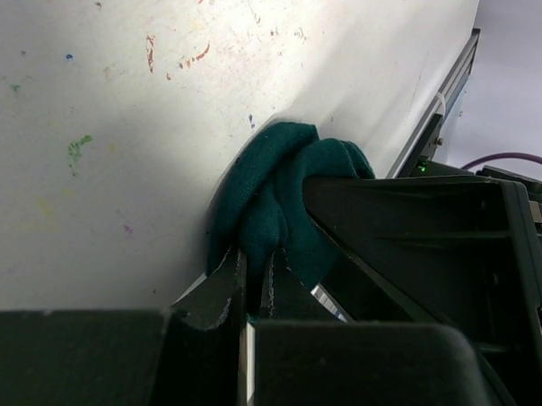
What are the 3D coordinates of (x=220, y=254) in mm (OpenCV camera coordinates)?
(-20, 21, 140)

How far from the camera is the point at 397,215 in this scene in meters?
0.140

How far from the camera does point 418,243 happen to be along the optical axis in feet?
0.438

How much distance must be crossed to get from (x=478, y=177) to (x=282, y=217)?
0.079 m

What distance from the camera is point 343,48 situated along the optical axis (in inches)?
7.12

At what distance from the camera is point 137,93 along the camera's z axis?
93 mm

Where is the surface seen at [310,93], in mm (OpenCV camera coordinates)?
(19, -53, 169)

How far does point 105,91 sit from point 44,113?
15mm

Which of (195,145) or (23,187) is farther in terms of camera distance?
(195,145)

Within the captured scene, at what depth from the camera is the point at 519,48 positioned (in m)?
0.507

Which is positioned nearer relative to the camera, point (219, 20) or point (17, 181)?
point (17, 181)

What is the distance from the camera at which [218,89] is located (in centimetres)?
11.7

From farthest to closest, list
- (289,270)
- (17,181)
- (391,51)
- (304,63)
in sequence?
(391,51) → (304,63) → (289,270) → (17,181)

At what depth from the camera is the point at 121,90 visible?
8.9cm

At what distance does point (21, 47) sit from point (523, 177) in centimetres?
40.7

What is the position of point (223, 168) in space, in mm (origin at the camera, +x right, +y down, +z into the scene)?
(-18, -13, 133)

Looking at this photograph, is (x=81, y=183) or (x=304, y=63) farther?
(x=304, y=63)

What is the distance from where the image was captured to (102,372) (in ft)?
0.099

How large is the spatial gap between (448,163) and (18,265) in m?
0.767

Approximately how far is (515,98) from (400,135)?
357mm

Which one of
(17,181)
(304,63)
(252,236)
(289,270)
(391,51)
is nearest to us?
(17,181)

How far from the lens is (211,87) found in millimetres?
114

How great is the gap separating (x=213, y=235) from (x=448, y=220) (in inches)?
3.71
